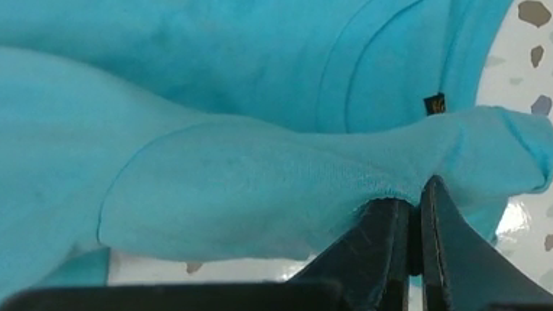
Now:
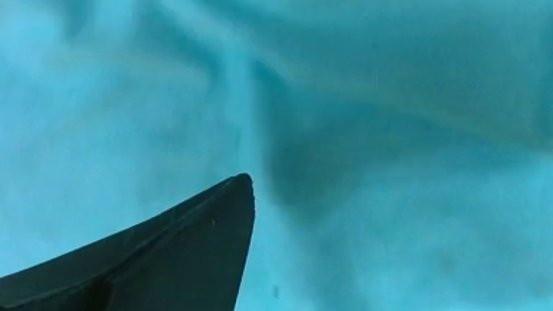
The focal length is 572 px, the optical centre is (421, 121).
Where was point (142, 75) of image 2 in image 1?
out of view
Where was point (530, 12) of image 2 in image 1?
out of view
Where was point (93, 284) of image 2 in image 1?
on the gripper
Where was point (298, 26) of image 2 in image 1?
out of view
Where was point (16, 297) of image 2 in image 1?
on the gripper
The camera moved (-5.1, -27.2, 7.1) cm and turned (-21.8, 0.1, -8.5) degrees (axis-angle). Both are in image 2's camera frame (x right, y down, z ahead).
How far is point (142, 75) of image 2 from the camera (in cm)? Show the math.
Same point in image 1: out of view, so can't triangulate
Depth by eye ≈ 15.5 cm
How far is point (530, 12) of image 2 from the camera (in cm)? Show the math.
Same point in image 1: out of view, so can't triangulate
Depth by eye ≈ 16.2 cm
